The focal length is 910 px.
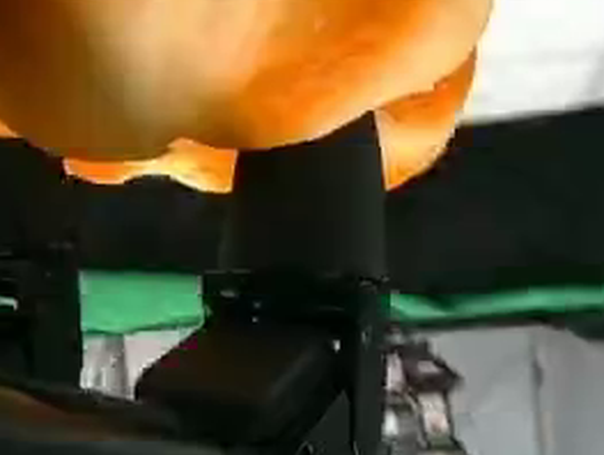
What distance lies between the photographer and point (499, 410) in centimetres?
181.9

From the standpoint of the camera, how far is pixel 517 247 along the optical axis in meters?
0.791

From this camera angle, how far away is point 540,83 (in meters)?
0.430

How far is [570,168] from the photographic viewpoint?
0.779m

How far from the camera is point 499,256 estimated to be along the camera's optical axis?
79.4 cm

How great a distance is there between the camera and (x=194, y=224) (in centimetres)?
80.7

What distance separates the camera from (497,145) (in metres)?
0.790

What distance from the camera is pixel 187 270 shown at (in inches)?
31.73

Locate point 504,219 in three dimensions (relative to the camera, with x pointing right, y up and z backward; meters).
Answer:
(0.173, 0.007, -0.791)

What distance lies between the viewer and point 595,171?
0.775 meters

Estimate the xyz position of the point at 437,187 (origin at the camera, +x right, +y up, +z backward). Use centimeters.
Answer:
(11.7, 3.5, -80.0)
